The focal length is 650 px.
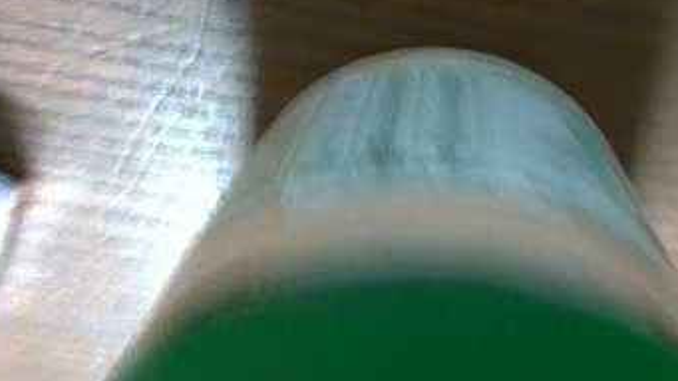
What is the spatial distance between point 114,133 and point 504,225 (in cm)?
8.0

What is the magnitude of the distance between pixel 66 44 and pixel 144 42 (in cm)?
1.3

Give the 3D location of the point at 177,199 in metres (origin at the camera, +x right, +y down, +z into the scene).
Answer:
(-0.029, 0.002, 0.125)

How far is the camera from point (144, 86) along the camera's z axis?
0.115 m

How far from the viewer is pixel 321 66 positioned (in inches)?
4.26

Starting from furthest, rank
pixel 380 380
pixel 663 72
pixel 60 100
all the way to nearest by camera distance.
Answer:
pixel 60 100 → pixel 663 72 → pixel 380 380

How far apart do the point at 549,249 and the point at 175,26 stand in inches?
2.87

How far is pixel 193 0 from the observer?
0.351 ft

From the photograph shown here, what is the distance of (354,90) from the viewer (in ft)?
0.310

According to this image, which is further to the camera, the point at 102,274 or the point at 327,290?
the point at 102,274

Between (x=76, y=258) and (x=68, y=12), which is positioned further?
(x=76, y=258)

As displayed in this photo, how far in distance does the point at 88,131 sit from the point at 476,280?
86mm

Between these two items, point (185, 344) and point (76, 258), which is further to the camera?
point (76, 258)

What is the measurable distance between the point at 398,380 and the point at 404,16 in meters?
0.066

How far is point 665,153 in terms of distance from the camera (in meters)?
0.104

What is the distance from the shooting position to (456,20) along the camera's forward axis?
0.331ft

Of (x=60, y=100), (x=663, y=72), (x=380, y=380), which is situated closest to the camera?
(x=380, y=380)

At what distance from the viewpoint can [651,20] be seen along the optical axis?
0.312 ft

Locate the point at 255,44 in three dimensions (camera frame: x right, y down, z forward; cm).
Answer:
(-1.3, -2.3, 10.8)

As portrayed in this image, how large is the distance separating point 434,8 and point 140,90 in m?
0.051

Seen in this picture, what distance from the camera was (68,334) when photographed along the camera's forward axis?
0.146 m

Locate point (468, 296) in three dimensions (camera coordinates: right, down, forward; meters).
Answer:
(0.012, 0.009, 0.056)

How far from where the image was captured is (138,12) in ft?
0.360
